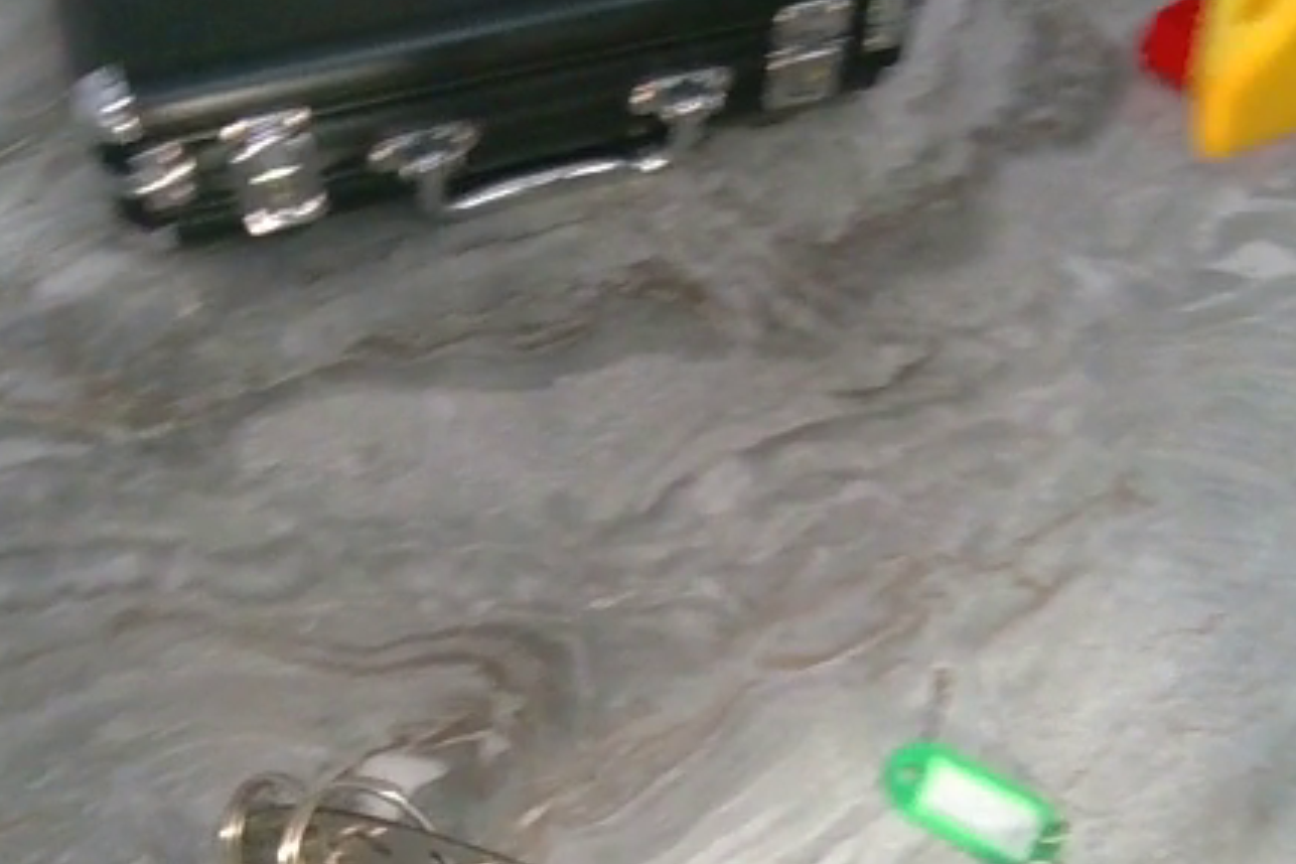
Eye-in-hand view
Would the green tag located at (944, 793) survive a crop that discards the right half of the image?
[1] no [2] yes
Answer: 1
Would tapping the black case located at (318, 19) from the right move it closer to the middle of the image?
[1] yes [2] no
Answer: 2
